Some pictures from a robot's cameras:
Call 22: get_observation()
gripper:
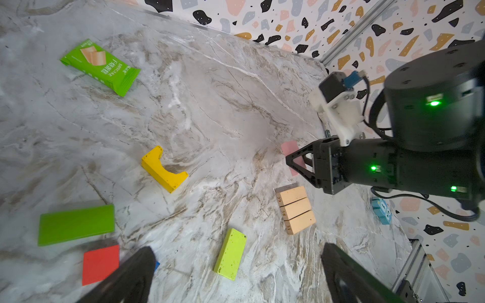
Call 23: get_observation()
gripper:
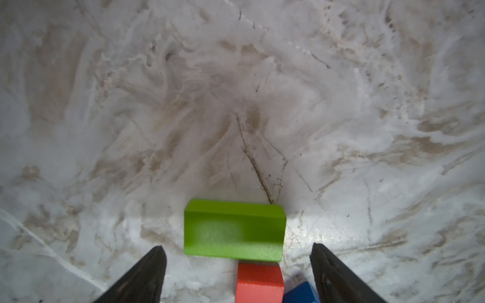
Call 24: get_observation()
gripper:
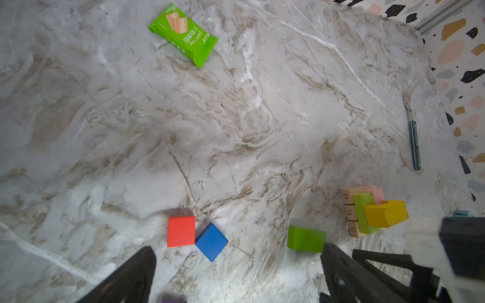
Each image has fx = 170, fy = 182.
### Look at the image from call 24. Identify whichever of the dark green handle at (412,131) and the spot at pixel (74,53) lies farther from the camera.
the dark green handle at (412,131)

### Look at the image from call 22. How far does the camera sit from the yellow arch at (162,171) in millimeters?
230 millimetres

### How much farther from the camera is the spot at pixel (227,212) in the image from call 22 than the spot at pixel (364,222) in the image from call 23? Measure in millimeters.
172 millimetres

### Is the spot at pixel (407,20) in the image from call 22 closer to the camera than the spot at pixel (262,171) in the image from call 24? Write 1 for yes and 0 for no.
0

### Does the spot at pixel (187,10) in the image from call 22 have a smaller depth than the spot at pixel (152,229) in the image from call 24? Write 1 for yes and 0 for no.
0

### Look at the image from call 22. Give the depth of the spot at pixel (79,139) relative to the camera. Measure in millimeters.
221 millimetres

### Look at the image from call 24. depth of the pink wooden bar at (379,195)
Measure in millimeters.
301 millimetres

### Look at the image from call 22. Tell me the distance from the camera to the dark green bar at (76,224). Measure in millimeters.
183 millimetres

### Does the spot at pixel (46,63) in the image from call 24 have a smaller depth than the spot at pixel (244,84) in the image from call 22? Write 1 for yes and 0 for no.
1

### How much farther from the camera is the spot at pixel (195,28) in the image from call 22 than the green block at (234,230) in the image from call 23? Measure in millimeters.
299 millimetres

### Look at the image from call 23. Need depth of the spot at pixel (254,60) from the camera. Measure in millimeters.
97 millimetres

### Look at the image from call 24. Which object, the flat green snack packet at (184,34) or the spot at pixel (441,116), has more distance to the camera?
the spot at pixel (441,116)

